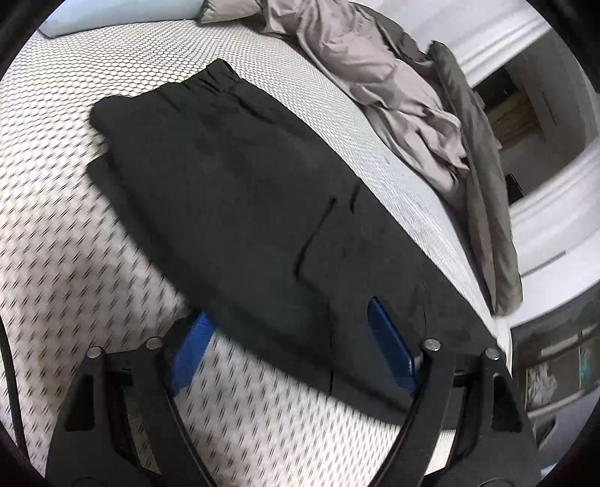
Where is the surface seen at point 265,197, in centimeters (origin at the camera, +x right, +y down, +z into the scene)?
(-2.0, -3.1, 16.9)

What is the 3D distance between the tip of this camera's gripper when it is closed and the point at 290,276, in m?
0.028

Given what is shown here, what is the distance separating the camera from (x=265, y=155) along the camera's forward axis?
0.597 feet

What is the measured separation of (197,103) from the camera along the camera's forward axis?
0.533ft

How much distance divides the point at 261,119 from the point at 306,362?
0.692 ft

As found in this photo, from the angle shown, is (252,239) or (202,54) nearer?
(252,239)

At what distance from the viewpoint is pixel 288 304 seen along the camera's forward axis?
0.481 ft

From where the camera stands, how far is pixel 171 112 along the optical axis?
0.144 metres

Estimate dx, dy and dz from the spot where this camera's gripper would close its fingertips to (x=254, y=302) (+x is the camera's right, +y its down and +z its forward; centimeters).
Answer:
(-2.3, 0.4, 0.3)

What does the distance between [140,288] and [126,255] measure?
20mm

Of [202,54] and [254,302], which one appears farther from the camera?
[202,54]

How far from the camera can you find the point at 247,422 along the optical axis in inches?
3.92

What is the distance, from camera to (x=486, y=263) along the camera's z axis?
19.45 inches

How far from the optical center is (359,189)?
25.4 cm

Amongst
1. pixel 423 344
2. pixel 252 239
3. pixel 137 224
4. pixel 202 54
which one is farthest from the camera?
pixel 202 54

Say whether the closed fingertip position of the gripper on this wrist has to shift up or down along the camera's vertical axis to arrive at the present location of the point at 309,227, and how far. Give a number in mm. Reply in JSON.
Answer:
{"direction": "up", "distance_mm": 44}

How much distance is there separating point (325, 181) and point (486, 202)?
0.560 metres

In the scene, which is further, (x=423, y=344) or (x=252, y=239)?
(x=252, y=239)

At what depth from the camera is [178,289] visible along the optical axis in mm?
112

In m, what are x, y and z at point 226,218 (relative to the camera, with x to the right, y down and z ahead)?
(-0.043, -0.013, 0.143)

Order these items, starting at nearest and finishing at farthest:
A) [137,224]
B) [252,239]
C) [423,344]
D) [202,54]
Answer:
1. [423,344]
2. [137,224]
3. [252,239]
4. [202,54]

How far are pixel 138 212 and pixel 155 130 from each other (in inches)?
2.59

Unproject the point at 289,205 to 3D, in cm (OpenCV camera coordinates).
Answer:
(-0.3, -2.7, 18.0)

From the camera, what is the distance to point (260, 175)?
0.173 m

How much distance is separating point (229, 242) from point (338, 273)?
0.301 feet

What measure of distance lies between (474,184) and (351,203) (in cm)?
52.1

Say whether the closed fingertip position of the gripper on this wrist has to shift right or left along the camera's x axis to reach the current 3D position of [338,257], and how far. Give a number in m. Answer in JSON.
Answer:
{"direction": "right", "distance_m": 0.038}
